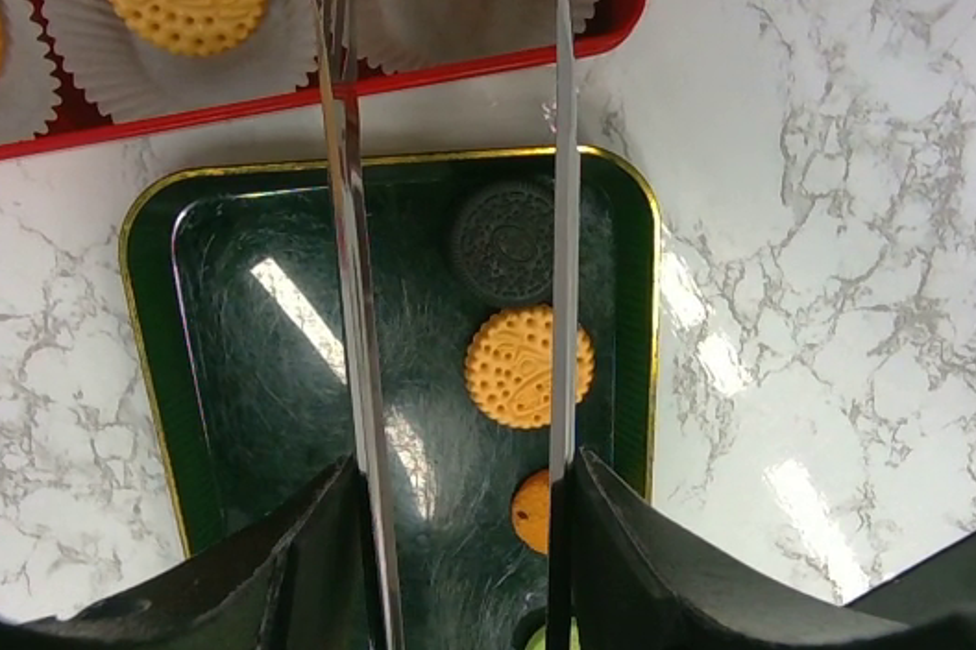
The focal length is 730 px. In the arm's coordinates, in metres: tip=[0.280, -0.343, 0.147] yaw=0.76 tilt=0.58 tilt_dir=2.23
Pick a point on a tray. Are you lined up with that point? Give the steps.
Tray: at (228, 261)
Spot straight below the gripper: (443, 320)
Offset right in the image ~ -0.077 m
Offset up in the image ~ 0.024 m
Image right, in the arm's axes = (cos(yaw), sin(yaw)) = (cos(0.76), sin(0.76)) = (0.725, 0.689)
Image up, in the arm's axes = (-sin(yaw), cos(yaw)) = (-0.689, 0.725)
Move = offset right * image right + offset up * image up = -0.077 * (0.725, 0.689) + 0.024 * (-0.689, 0.725) = (-0.072, -0.036) m
Goal = tip + move = (0.280, -0.343) + (-0.072, -0.036) = (0.208, -0.379) m
Distance to move = sqrt((-0.072)**2 + (-0.036)**2) = 0.080 m
Lined up (within 0.02 m)? 0.080 >= 0.02, so no
